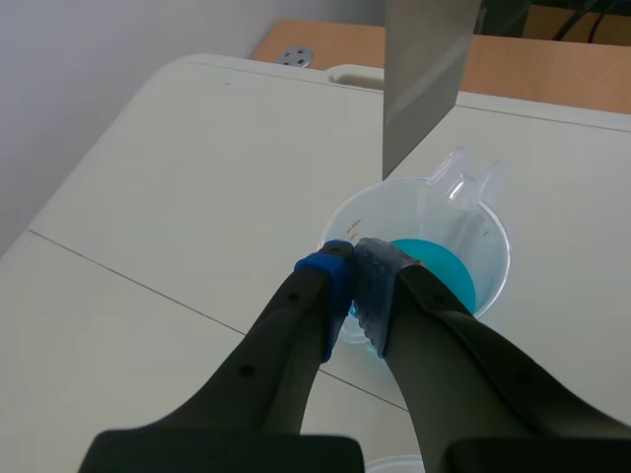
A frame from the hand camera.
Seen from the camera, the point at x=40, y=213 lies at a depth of four hundred two millimetres.
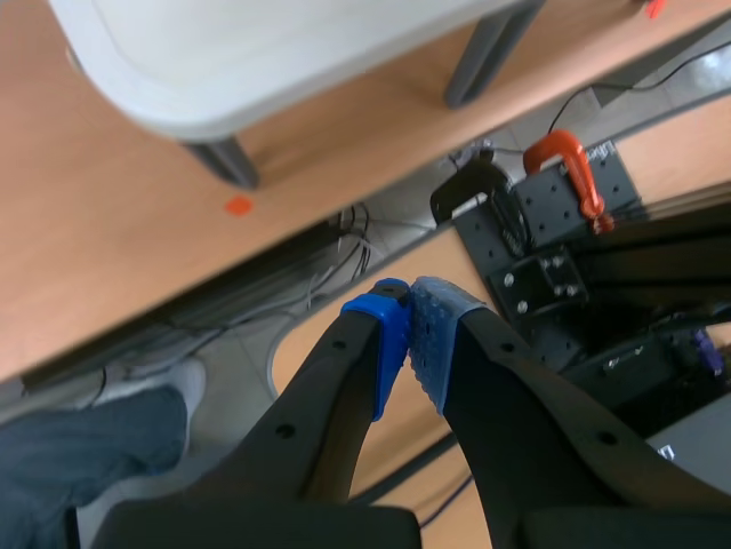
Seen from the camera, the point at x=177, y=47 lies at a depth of two hundred thirty millimetres.
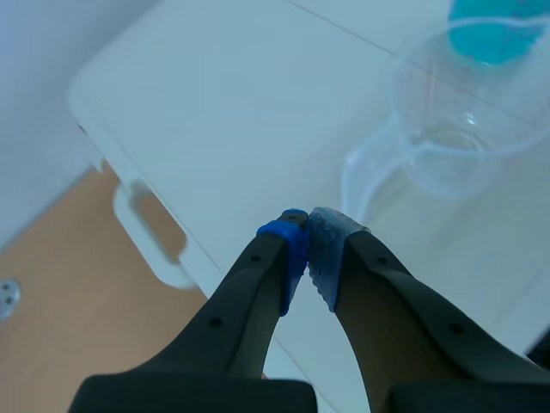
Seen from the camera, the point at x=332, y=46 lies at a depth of three hundred forty-one millimetres.
